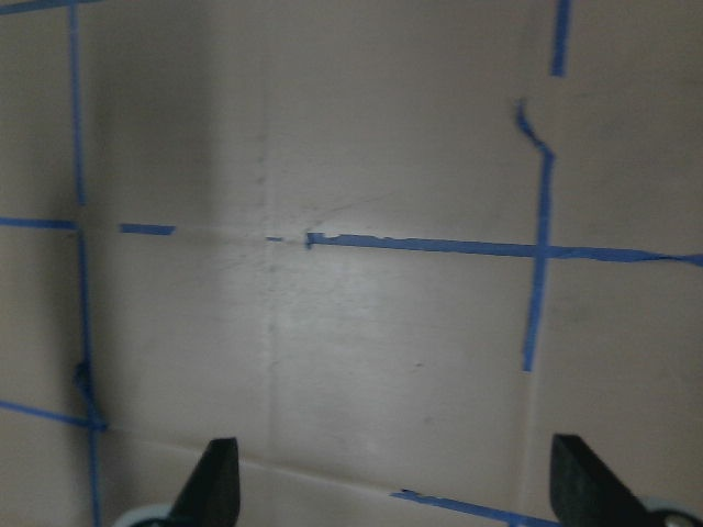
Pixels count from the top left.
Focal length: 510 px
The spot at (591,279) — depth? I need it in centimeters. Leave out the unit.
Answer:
39.9
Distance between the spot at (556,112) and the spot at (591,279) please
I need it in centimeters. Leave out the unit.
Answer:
13.3
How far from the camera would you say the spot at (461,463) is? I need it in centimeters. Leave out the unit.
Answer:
45.8
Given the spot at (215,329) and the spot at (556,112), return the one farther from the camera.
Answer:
spot at (215,329)
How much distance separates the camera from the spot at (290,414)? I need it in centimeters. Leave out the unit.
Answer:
51.0
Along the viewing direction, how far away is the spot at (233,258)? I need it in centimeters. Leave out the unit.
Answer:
50.5
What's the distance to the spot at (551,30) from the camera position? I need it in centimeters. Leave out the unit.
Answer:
38.2
